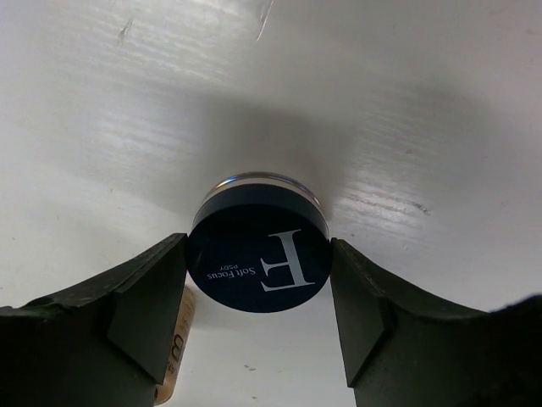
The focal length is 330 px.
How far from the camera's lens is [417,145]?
137 mm

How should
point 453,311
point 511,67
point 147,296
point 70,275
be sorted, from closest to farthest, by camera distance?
point 453,311, point 147,296, point 511,67, point 70,275

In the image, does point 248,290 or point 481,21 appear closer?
point 481,21

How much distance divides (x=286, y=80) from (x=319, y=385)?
0.211 metres

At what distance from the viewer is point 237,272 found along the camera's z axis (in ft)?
0.471

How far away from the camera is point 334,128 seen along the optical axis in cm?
13.5

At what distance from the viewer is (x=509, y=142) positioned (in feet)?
0.443

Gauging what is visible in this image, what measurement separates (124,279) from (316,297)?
0.121 m

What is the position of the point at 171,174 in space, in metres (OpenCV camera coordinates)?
(-0.044, -0.014, 0.148)

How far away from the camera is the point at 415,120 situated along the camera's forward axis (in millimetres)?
132

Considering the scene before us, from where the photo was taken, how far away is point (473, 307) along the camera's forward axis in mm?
188

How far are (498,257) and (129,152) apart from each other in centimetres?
18.6

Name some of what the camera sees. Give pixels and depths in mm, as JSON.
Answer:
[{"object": "blue-lidded compact", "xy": [259, 254], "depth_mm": 139}]

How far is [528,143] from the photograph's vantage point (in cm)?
13.5

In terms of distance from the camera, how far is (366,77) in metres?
0.123

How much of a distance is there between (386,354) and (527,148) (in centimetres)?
11.6

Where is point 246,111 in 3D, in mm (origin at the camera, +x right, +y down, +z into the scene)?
(-10, -38, 132)

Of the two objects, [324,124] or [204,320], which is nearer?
[324,124]
